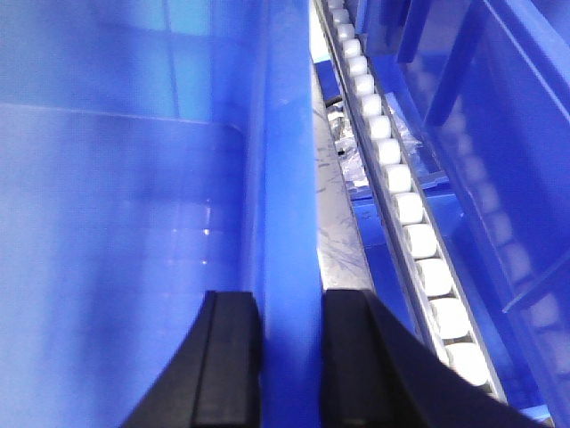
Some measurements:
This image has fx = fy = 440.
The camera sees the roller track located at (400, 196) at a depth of 42.1cm.
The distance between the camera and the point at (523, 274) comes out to 30.2cm.
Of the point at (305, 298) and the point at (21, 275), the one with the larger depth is the point at (21, 275).
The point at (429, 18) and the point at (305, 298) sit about 39.3cm from each other.
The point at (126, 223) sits 29.4cm from the camera.
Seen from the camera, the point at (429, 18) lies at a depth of 42.4cm.
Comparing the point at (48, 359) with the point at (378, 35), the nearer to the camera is the point at (48, 359).
